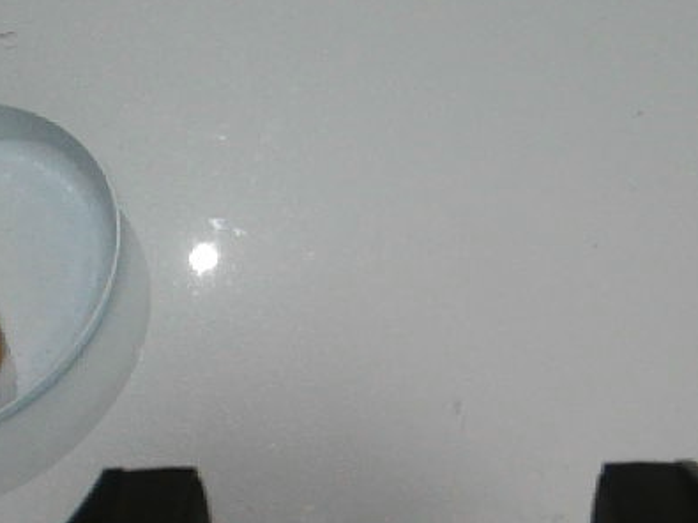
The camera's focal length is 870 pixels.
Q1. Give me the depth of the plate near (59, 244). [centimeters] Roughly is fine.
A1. Somewhere near 43 centimeters.

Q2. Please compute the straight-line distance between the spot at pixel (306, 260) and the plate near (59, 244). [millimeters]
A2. It's about 121 millimeters.

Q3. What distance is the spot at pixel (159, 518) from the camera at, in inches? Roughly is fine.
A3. Roughly 4 inches from the viewpoint.

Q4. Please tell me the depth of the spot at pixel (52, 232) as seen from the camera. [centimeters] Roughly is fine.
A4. Somewhere near 43 centimeters.

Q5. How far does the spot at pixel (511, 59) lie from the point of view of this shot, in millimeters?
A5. 472 millimeters from the camera.

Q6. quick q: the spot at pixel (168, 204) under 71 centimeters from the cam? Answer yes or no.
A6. yes

